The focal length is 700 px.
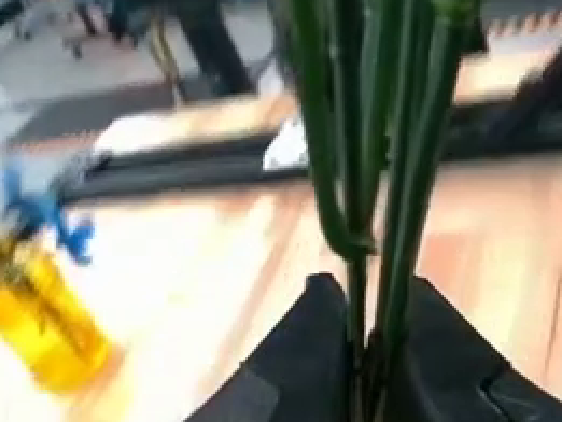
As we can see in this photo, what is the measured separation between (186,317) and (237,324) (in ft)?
0.171

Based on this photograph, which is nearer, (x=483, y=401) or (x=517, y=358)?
(x=483, y=401)

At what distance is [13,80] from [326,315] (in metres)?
4.865

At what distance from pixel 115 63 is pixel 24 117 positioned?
597mm

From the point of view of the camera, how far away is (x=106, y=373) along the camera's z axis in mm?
526

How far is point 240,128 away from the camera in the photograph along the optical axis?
2.484ft

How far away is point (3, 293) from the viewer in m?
0.499

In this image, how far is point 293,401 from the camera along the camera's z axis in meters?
0.067

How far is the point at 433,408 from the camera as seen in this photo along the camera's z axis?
67 millimetres

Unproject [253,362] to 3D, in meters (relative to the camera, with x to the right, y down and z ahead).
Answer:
(-0.003, 0.016, 0.076)

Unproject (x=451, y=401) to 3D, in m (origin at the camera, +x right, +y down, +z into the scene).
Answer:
(0.016, 0.018, 0.067)

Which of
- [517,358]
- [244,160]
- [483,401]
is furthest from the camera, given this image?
[244,160]

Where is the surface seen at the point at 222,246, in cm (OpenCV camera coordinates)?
(-5.0, 3.0, 60.2)

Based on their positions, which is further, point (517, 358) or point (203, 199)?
point (203, 199)

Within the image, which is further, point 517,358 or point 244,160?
point 244,160

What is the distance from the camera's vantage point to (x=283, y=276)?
0.537m

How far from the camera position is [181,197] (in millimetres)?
701

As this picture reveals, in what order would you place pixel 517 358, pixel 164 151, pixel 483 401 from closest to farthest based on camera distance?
pixel 483 401
pixel 517 358
pixel 164 151

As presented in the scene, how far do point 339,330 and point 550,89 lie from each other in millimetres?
464

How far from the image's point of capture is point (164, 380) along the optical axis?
49.7 centimetres

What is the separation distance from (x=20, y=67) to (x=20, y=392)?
4.686 meters

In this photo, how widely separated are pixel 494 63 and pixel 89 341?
43.4 centimetres

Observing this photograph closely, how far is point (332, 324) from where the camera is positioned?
0.087 m
